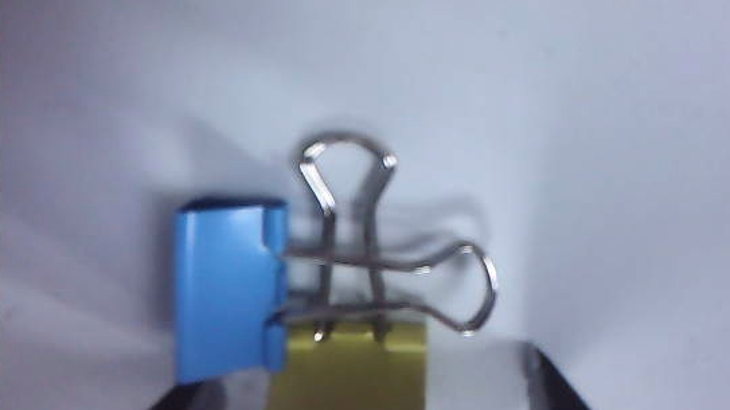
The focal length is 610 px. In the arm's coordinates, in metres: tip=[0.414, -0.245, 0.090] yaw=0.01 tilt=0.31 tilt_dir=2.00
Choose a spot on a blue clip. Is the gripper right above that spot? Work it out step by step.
Blue clip: at (233, 289)
Going straight down, the gripper lands at: (373, 371)
Gap right in the picture ≈ -0.021 m
Gap up in the picture ≈ 0.014 m
Picture right, in the arm's axes = (cos(yaw), sin(yaw)) = (cos(0.01), sin(0.01)) = (1.000, 0.010)
Picture up, in the arm's axes = (-sin(yaw), cos(yaw)) = (-0.010, 1.000)
Move = gap right × picture right + gap up × picture up = -0.021 × (1.000, 0.010) + 0.014 × (-0.010, 1.000) = (-0.021, 0.014) m
New position = tip + move = (0.414, -0.245) + (-0.021, 0.014) = (0.393, -0.231) m
Length of the move = √((-0.021)² + 0.014²) = 0.025 m
Lined up (within 0.02 m)? 0.025 ≥ 0.02, so no
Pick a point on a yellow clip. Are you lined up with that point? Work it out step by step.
Yellow clip: at (346, 382)
Going straight down, the gripper lands at: (373, 371)
Gap right in the picture ≈ -0.004 m
Gap up in the picture ≈ -0.002 m
Picture right, in the arm's axes = (cos(yaw), sin(yaw)) = (cos(0.01), sin(0.01)) = (1.000, 0.010)
Picture up, in the arm's axes = (-sin(yaw), cos(yaw)) = (-0.010, 1.000)
Move = gap right × picture right + gap up × picture up = -0.004 × (1.000, 0.010) + (-0.002) × (-0.010, 1.000) = (-0.004, -0.002) m
New position = tip + move = (0.414, -0.245) + (-0.004, -0.002) = (0.410, -0.247) m
Length of the move = √((-0.004)² + (-0.002)²) = 0.004 m
Lined up (within 0.02 m)? 0.004 < 0.02, so yes
